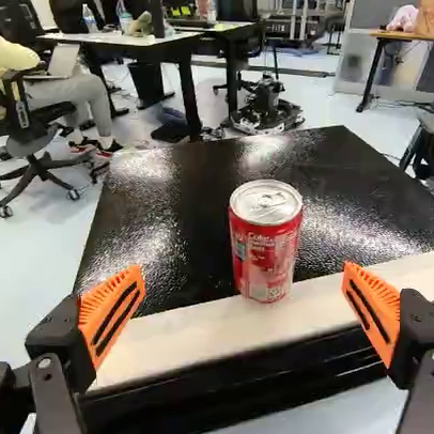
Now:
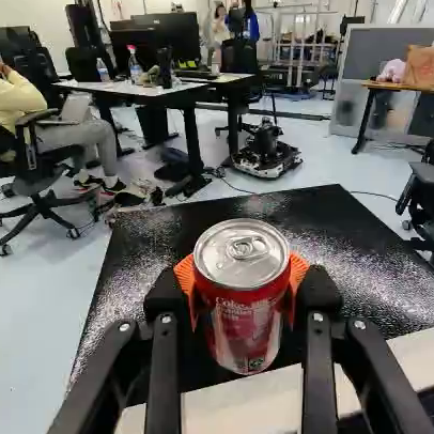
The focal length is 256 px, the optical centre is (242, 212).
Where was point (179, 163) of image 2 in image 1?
[176, 123]
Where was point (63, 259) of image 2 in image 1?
[64, 219]
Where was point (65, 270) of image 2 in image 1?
[68, 231]
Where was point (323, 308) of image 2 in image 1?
moved
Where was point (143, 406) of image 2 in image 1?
[149, 318]
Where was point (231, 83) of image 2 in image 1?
[229, 33]
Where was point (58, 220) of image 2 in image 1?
[56, 181]
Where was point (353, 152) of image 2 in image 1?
[358, 110]
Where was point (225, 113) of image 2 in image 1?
[223, 70]
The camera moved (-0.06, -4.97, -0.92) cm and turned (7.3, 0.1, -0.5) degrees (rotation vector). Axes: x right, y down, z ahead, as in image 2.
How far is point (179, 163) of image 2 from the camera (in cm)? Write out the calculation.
Same point in image 1: (176, 123)
Lens distortion: small
Without the rotation = (176, 123) rotated by (-7.3, -0.1, 0.5) degrees = (178, 158)
Parallax in y = 158 − 163 = -5 px, too small to triangulate
Depth ≈ 263.5 cm
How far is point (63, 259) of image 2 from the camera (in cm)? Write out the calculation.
Same point in image 1: (64, 219)
Lens distortion: small
Without the rotation = (64, 219) rotated by (-7.3, -0.1, 0.5) degrees = (61, 250)
Parallax in y = 250 − 259 = -9 px, too small to triangulate
Depth ≈ 150.9 cm
